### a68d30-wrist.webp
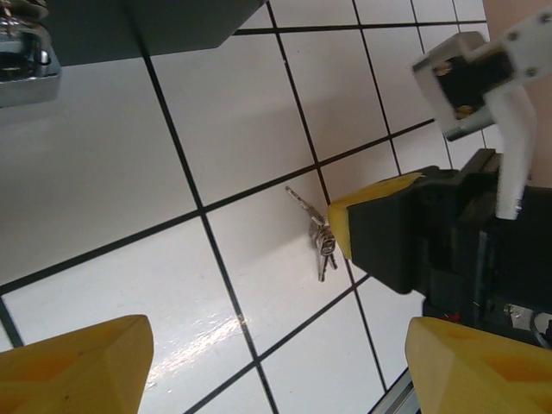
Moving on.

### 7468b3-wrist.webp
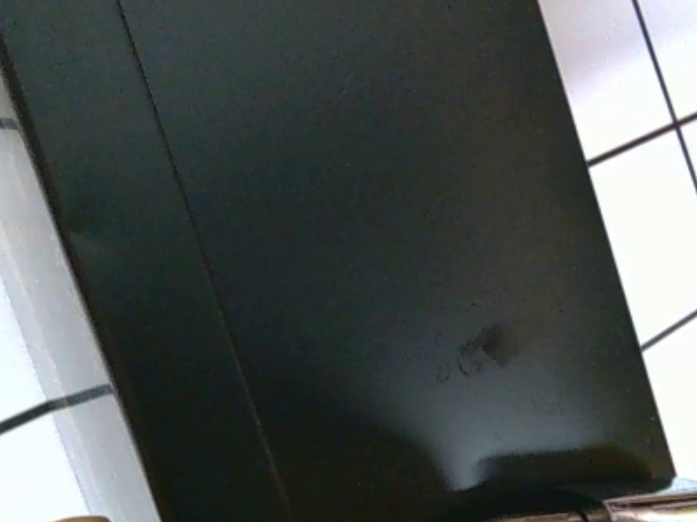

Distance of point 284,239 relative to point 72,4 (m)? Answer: Approximately 0.037 metres
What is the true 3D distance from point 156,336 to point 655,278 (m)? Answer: Approximately 0.342 metres
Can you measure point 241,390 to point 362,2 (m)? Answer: Approximately 0.057 metres
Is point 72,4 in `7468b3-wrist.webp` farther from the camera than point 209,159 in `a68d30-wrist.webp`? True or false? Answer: False
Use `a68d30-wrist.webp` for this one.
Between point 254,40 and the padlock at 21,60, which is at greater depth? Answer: Point 254,40
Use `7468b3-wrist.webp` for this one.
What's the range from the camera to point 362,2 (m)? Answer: Approximately 0.100 metres
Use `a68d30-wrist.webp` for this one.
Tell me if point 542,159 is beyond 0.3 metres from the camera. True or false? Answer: True
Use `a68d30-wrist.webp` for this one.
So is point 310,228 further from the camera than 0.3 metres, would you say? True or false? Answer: False
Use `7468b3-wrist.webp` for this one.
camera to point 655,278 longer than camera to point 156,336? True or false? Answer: True
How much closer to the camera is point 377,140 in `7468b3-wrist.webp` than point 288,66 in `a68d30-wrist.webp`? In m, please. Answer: 0.147 metres
